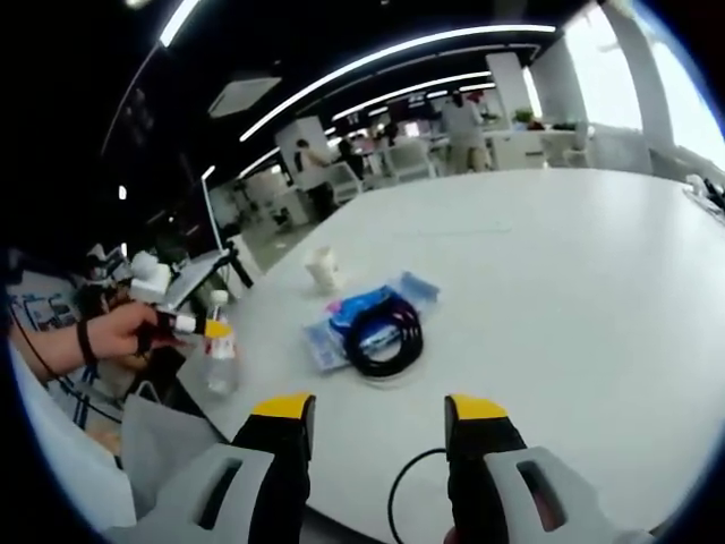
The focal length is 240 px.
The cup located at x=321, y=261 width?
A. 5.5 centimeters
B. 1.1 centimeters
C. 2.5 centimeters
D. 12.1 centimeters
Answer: A
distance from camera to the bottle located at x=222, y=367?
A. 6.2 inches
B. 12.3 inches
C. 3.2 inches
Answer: B
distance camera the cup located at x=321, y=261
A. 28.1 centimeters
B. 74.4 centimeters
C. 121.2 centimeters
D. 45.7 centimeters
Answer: D
